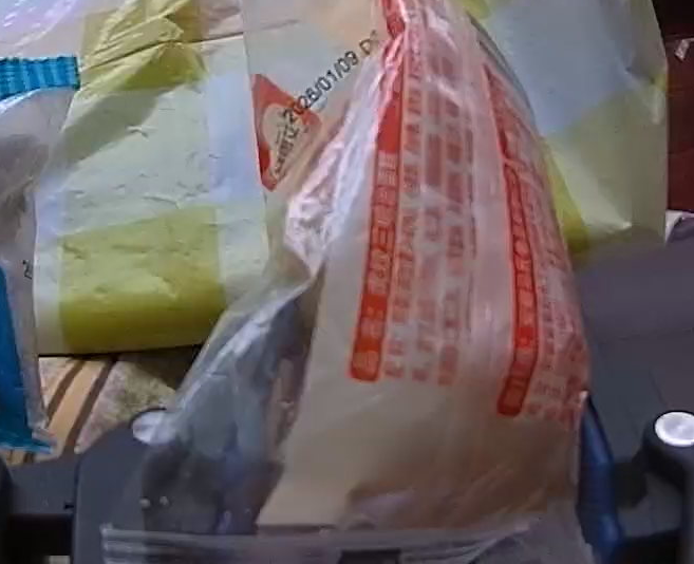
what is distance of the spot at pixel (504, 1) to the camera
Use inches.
8.7 inches
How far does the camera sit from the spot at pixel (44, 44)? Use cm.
24.7 centimetres
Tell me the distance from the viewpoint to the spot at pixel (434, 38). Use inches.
4.0 inches
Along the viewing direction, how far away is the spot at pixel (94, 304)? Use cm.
19.7 centimetres
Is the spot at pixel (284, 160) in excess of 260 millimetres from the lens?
no
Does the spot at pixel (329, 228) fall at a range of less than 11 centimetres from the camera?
yes
